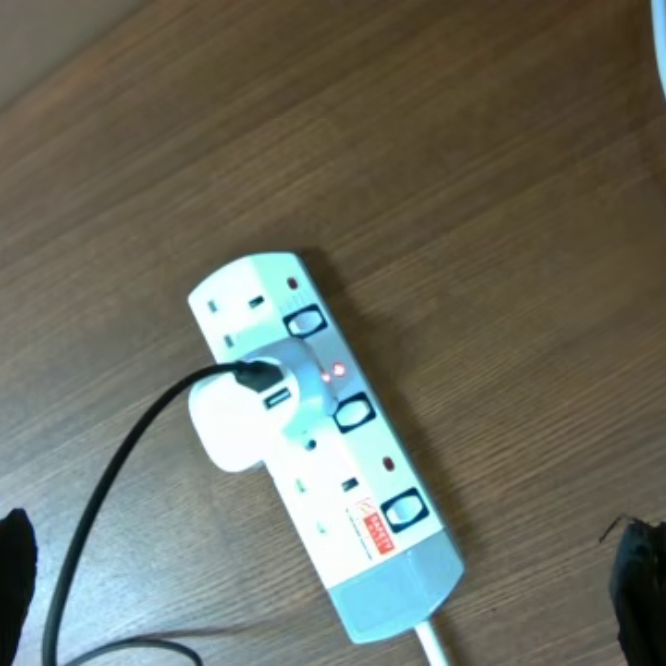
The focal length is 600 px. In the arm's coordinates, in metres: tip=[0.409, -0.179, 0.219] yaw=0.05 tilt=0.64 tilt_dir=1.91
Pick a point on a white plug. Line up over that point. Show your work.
White plug: pixel (230, 424)
Where the gripper would land: (417, 477)
Offset right in the picture ≈ -0.085 m
Offset up in the picture ≈ 0.025 m
Picture right, in the arm's axes = (cos(yaw), sin(yaw)) = (cos(0.05), sin(0.05)) = (0.999, 0.050)
Picture up, in the arm's axes = (-sin(yaw), cos(yaw)) = (-0.050, 0.999)
Move = offset right × picture right + offset up × picture up = -0.085 × (0.999, 0.050) + 0.025 × (-0.050, 0.999) = (-0.086, 0.021) m
Goal = tip + move = (0.409, -0.179) + (-0.086, 0.021) = (0.323, -0.158) m
Distance to move = √((-0.086)² + 0.021²) = 0.089 m
Lined up before moving (within 0.02 m)? 0.089 ≥ 0.02, so no
